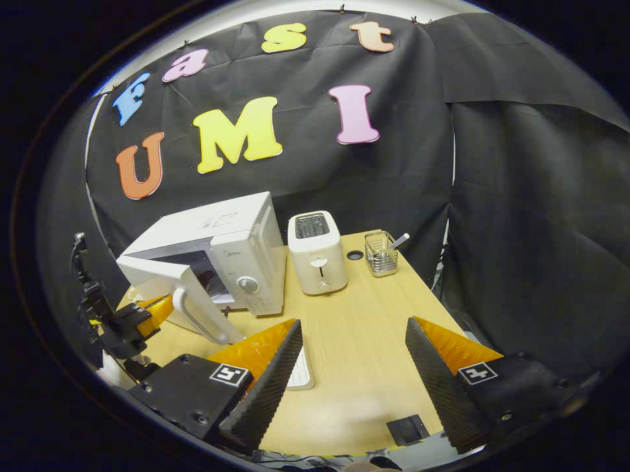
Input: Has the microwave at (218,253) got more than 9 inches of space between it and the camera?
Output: Yep.
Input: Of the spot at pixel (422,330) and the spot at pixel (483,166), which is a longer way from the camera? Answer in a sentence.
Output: The spot at pixel (483,166) is more distant.
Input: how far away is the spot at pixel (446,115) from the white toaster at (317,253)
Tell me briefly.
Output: Looks like 35.1 inches.
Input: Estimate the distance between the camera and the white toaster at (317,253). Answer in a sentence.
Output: The camera is 18.5 inches from the white toaster at (317,253).
